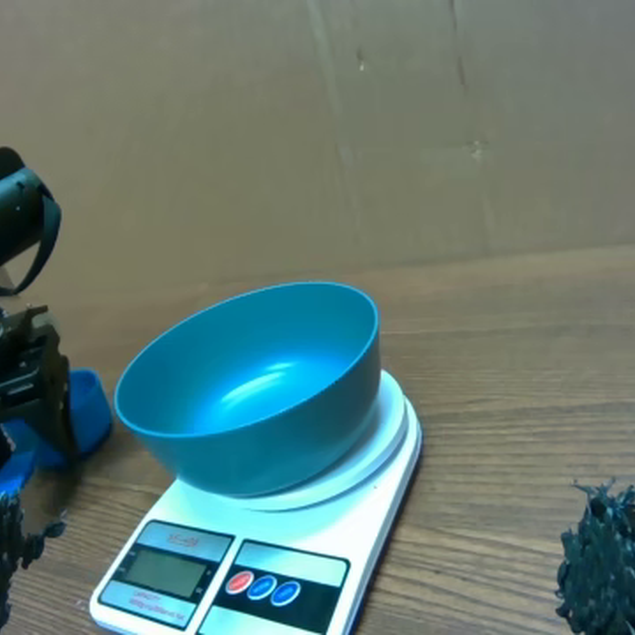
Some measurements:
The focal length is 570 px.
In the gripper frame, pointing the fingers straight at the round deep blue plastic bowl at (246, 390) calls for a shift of 0.043 meters left and 0.156 meters down.
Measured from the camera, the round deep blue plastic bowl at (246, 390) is 0.424 meters away.
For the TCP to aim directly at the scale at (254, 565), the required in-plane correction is 0.026 meters left and 0.179 meters down.
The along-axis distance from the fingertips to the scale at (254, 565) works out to 0.152 meters.
